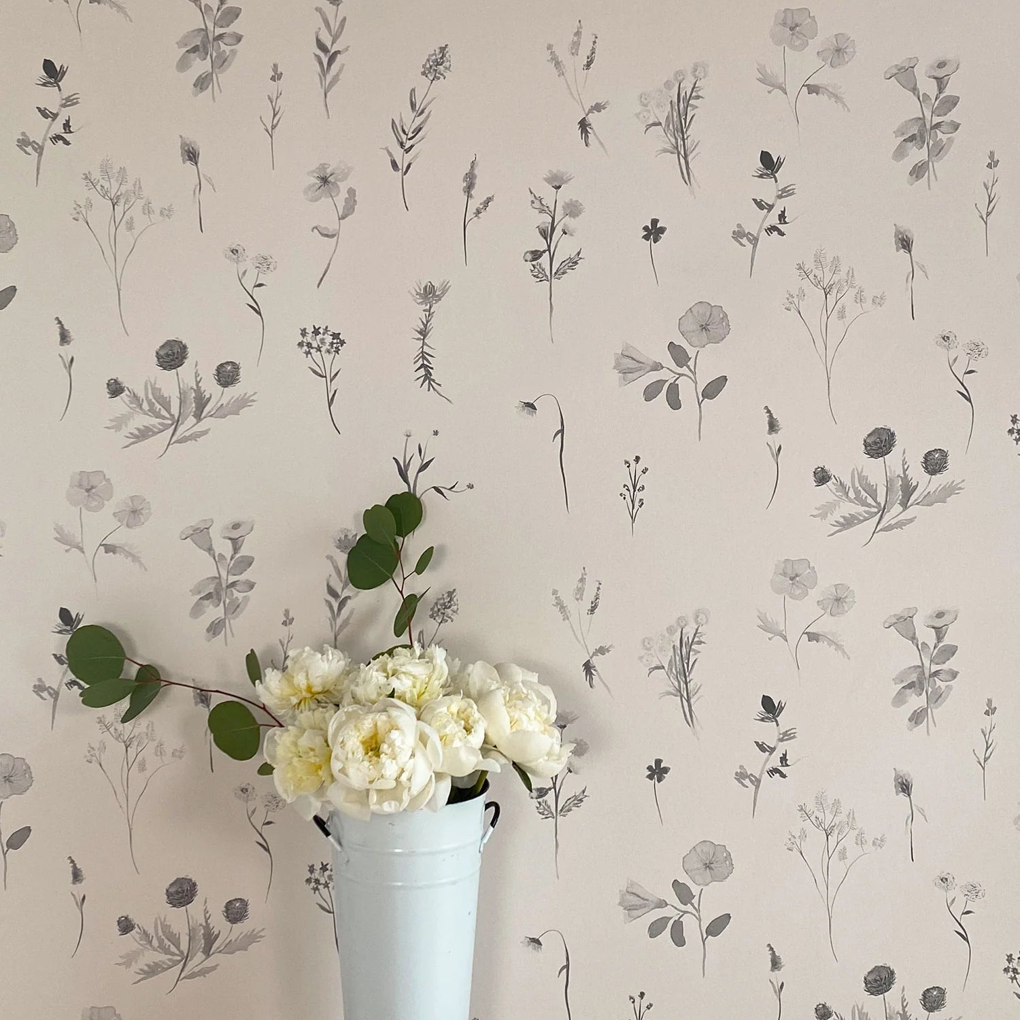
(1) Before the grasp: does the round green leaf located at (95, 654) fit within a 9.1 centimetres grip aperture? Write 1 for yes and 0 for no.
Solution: 1
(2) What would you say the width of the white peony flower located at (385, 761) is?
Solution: about 10.3 centimetres
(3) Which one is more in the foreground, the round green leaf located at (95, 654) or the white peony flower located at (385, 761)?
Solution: the white peony flower
